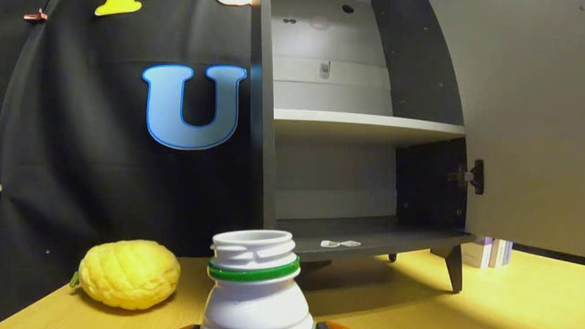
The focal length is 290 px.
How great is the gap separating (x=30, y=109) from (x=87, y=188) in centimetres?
38.1

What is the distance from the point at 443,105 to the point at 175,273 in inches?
24.45

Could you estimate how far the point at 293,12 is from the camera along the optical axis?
696 millimetres

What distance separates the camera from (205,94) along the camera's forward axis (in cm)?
79.6

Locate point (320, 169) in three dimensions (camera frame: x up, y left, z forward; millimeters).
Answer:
(-13, -63, 637)

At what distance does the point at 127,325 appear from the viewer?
11.89 inches

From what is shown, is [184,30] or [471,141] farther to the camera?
[184,30]

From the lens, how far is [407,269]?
576 millimetres

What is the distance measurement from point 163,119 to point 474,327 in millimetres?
894

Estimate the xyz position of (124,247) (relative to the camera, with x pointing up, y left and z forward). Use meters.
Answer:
(-0.149, 0.271, 0.385)

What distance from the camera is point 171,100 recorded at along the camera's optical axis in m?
0.764

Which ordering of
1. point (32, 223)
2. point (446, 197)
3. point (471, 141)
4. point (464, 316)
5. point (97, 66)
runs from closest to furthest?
point (464, 316) → point (471, 141) → point (446, 197) → point (32, 223) → point (97, 66)

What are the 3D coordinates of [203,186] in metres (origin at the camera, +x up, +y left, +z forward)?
(-0.069, 0.248, 0.767)

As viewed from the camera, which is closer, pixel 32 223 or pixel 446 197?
pixel 446 197

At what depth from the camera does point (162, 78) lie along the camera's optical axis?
76.1 centimetres

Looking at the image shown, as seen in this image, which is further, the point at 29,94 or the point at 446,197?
the point at 29,94

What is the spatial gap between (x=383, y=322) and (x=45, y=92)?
1.105 metres

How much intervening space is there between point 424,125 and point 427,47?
28.6 centimetres

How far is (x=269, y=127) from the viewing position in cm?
34.8

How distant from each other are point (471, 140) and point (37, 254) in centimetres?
115.3

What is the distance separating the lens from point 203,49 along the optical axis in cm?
81.5

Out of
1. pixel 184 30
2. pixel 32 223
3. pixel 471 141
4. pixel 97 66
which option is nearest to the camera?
pixel 471 141

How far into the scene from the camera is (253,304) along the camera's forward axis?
9.6cm
